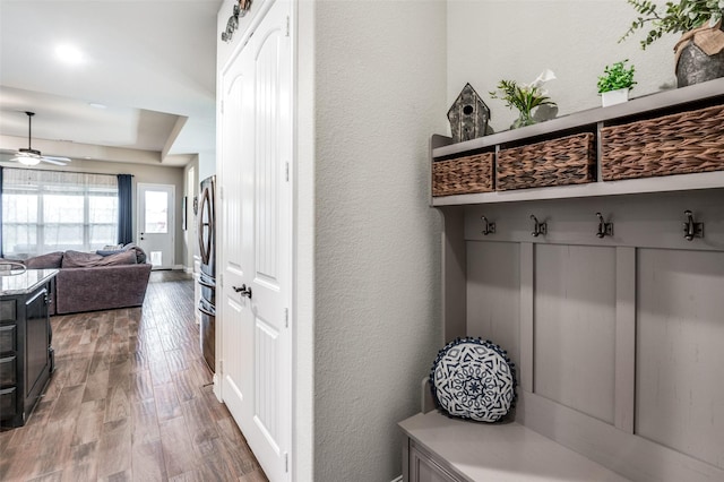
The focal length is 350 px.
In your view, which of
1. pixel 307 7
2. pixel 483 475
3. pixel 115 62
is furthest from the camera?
pixel 115 62

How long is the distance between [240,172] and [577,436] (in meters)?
2.06

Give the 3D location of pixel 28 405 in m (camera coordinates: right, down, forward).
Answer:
(-2.19, 1.08, 2.29)

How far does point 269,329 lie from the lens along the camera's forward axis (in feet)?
5.41

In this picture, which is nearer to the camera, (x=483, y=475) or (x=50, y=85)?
(x=483, y=475)

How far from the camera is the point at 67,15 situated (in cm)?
258

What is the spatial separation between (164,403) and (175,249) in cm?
804

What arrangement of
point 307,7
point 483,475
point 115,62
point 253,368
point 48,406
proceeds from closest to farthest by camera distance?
point 483,475 → point 307,7 → point 253,368 → point 48,406 → point 115,62

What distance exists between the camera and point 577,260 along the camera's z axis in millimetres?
1261

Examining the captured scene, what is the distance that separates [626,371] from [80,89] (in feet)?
17.6

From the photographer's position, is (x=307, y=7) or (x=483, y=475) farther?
(x=307, y=7)

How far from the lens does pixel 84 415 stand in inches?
90.9

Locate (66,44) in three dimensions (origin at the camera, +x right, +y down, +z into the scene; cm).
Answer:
(-253, -168, 298)

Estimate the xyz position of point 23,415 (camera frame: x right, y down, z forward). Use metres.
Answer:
(-2.12, 1.09, 2.18)

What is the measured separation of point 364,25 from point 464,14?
1.84 feet

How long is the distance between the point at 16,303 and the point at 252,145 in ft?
5.82

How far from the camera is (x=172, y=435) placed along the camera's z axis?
2.11 m

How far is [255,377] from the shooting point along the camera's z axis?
185cm

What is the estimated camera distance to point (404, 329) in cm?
156

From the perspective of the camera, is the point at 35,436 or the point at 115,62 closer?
the point at 35,436

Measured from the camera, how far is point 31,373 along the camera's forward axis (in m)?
2.34

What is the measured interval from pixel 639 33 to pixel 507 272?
0.92m

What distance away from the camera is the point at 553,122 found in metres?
1.09
